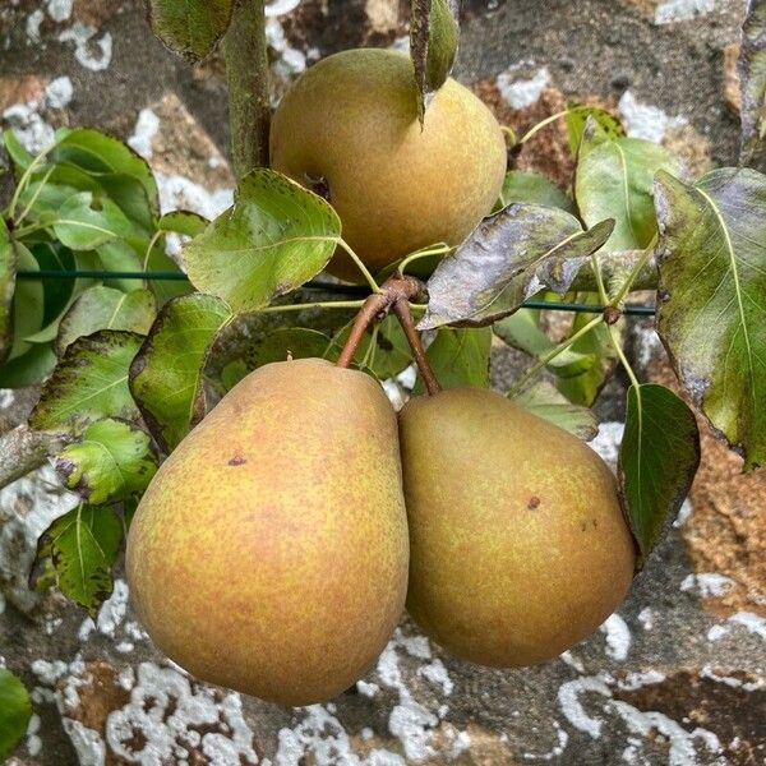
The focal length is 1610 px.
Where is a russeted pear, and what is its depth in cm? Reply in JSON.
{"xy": [278, 535], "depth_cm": 41.1}
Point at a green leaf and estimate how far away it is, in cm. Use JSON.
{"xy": [510, 263], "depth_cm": 42.7}
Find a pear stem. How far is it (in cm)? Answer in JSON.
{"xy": [416, 346], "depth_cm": 46.0}
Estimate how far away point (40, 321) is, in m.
0.626
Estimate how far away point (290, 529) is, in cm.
41.2
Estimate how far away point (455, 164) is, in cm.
48.8
